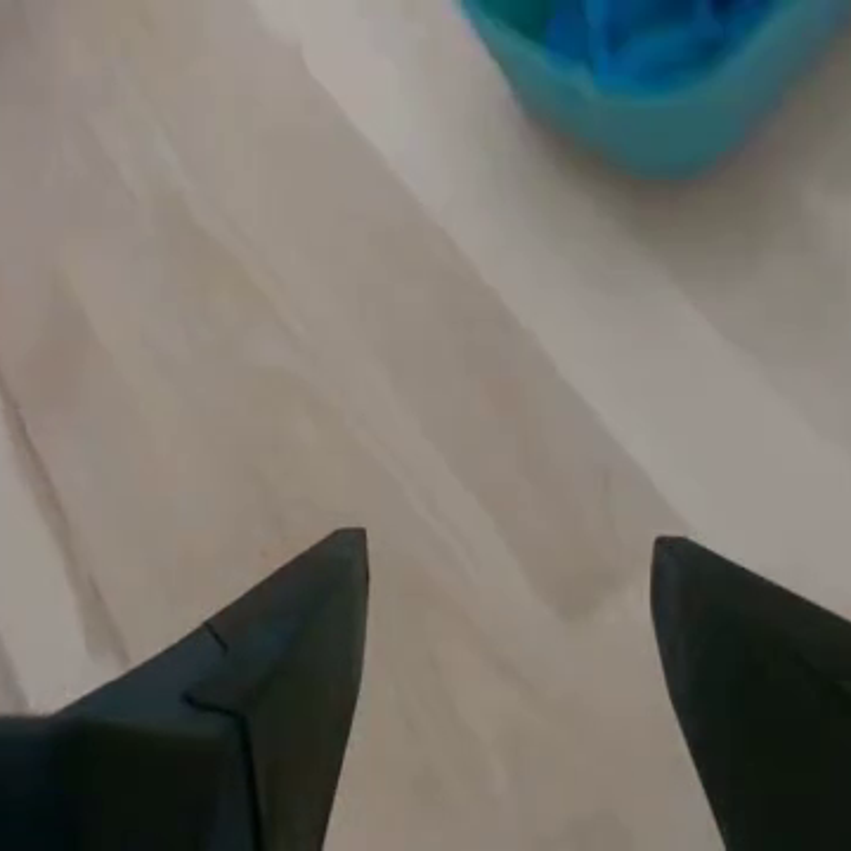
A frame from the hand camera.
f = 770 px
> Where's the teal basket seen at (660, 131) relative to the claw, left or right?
I'd say right.
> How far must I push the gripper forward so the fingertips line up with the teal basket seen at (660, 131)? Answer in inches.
5.5 inches along the approach axis.
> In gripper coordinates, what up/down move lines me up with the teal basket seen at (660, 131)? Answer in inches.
Move the gripper 2.3 inches up.
